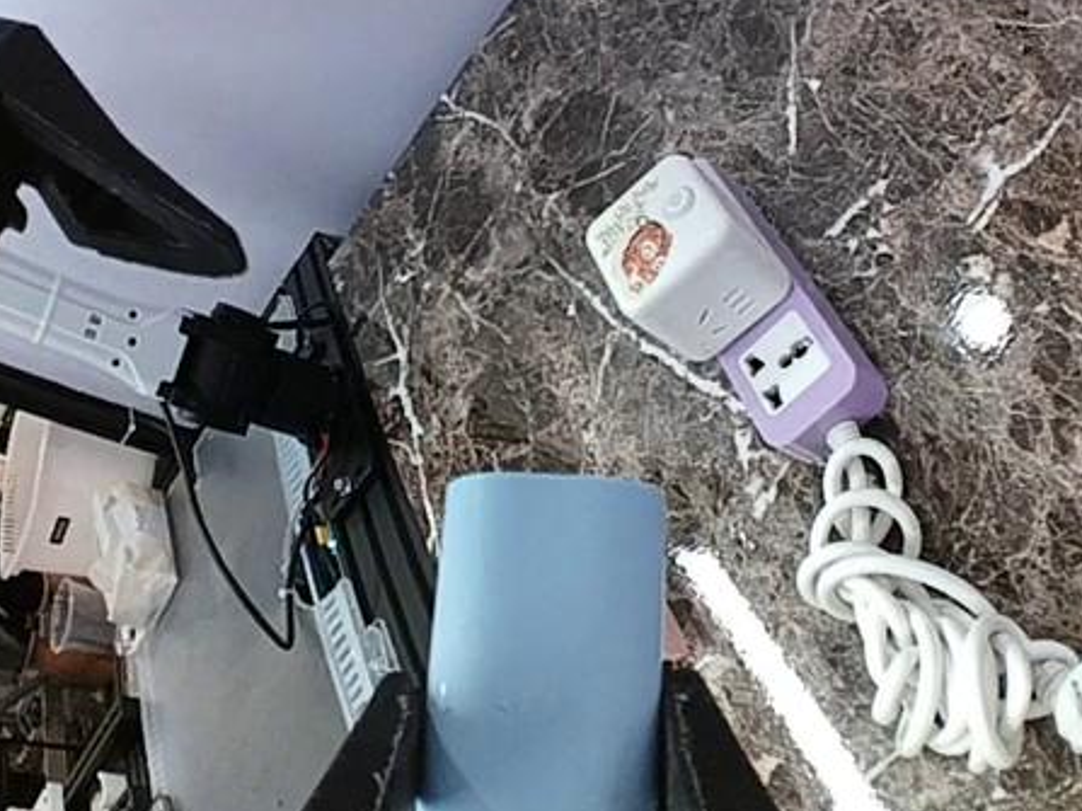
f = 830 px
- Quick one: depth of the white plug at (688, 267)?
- Roughly 30.9 centimetres
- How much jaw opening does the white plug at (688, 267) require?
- Roughly 7.6 centimetres
